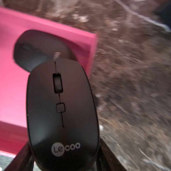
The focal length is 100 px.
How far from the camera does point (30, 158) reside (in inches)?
2.80

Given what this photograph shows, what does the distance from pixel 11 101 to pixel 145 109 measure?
22.1 cm

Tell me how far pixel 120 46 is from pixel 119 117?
0.369ft

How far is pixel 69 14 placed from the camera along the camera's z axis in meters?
0.17

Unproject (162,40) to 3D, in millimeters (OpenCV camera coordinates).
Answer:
(126, -70, 199)

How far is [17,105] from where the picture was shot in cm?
13.4

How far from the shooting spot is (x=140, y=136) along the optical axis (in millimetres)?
181

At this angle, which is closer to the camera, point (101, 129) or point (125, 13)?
point (101, 129)

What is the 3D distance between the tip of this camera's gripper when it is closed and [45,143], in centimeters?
3.5

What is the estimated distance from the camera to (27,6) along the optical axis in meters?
0.16

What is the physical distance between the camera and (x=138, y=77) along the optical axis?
187 millimetres

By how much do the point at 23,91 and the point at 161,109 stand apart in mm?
232

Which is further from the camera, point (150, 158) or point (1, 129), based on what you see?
point (150, 158)

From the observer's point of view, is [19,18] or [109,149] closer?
[109,149]

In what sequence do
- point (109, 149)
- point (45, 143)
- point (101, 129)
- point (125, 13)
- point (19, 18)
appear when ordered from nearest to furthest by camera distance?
point (45, 143) → point (109, 149) → point (19, 18) → point (101, 129) → point (125, 13)

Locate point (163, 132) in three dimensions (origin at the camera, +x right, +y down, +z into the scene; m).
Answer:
(0.124, 0.072, 0.189)

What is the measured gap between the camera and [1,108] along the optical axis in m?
0.13

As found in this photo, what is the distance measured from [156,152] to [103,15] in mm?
232

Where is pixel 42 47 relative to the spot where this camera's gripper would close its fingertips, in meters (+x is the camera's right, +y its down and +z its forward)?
(-0.038, -0.102, 0.032)

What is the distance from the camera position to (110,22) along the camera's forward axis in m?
0.18

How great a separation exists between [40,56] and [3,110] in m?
0.10

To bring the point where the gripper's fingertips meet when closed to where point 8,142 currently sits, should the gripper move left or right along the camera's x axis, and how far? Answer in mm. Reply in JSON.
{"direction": "left", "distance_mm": 86}

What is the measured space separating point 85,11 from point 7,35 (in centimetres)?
14.0

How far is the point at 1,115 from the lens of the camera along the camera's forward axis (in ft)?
0.41

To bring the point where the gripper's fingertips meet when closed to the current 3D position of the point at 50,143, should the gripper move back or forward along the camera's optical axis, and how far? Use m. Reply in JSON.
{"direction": "back", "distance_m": 0.030}

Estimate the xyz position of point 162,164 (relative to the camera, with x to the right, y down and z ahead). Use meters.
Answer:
(0.122, 0.120, 0.186)

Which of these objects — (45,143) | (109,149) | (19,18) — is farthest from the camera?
(19,18)
